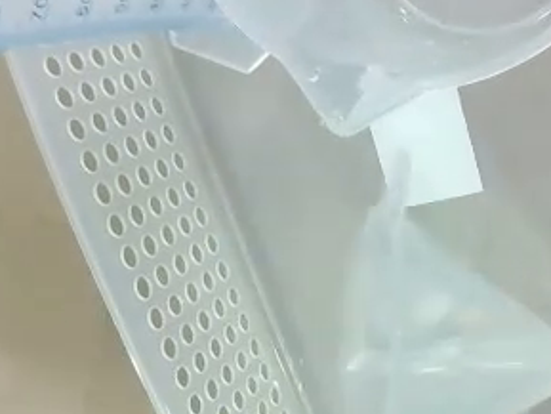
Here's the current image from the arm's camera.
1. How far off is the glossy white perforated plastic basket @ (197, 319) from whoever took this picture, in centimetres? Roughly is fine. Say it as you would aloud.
Twenty-six centimetres.
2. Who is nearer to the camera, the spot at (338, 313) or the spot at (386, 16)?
The spot at (386, 16).
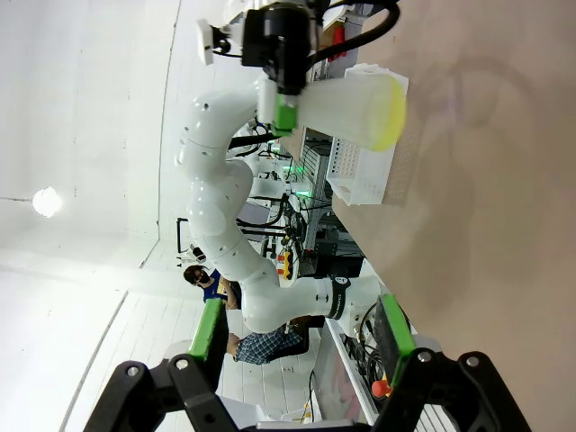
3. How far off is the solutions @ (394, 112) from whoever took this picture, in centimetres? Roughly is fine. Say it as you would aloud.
Thirty-seven centimetres.
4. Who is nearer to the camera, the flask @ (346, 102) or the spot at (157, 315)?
The flask @ (346, 102).
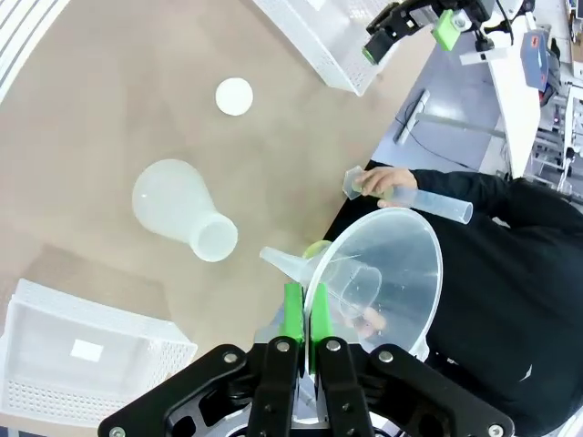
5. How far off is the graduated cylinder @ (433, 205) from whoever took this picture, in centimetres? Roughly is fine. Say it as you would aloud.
Fifty-three centimetres.
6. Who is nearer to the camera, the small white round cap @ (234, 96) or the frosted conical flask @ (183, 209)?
The frosted conical flask.
